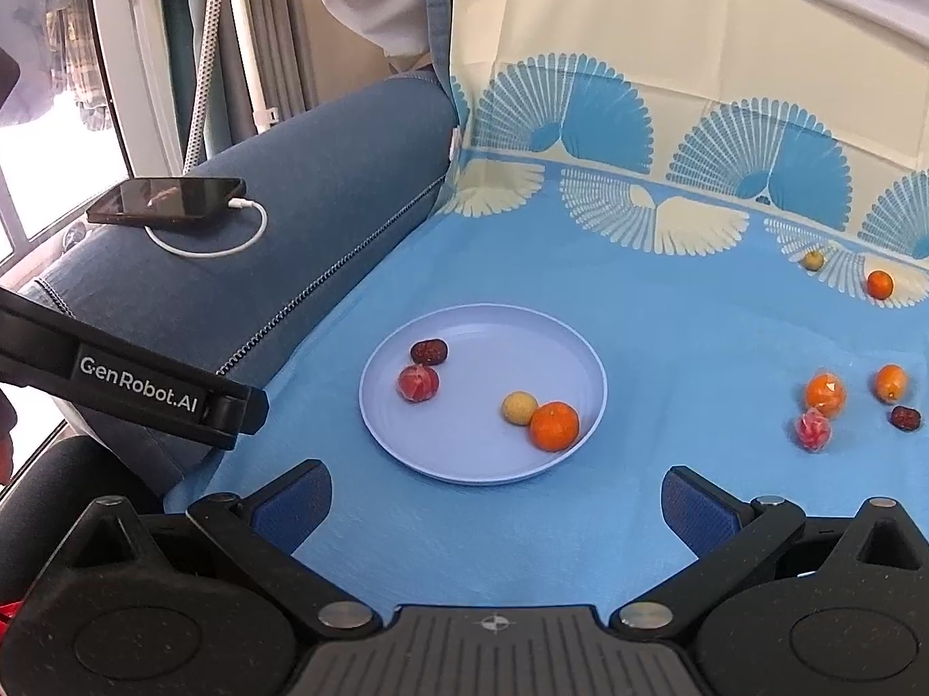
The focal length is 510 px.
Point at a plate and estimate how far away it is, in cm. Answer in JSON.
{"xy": [434, 461], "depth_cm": 37.5}
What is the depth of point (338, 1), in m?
0.649
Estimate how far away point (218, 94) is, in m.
0.772
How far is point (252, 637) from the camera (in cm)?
4.9
